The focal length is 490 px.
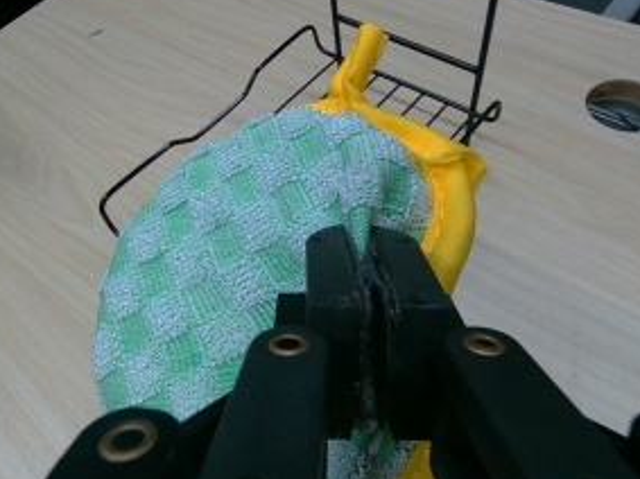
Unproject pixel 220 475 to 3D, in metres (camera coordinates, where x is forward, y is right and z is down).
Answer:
(0.050, -0.010, 0.024)

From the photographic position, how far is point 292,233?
0.125 meters

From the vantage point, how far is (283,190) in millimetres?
134

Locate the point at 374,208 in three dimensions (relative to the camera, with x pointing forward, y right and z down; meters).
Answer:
(0.121, 0.013, -0.008)

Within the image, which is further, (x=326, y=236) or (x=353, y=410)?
(x=326, y=236)

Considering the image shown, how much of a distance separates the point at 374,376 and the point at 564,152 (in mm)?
283

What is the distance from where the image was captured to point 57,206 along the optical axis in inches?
14.04

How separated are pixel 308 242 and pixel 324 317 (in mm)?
28

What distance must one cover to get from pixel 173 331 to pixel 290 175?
52mm

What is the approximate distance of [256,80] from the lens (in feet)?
1.303

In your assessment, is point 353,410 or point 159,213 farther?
point 159,213

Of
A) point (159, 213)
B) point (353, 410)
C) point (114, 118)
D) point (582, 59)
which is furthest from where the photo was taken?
point (114, 118)

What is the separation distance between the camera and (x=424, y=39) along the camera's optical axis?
39.5cm

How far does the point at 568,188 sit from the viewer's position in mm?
301

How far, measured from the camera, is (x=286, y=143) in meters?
0.144

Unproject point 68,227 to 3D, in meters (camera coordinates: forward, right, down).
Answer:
(0.344, -0.178, -0.009)

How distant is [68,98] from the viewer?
1.386ft

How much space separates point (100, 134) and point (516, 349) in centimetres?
39.3

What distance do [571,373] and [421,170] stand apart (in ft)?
0.541

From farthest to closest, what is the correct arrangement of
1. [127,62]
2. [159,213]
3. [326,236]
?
[127,62]
[159,213]
[326,236]

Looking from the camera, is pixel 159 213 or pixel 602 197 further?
pixel 602 197

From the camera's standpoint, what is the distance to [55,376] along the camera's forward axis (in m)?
0.285

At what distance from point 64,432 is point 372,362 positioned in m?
0.247
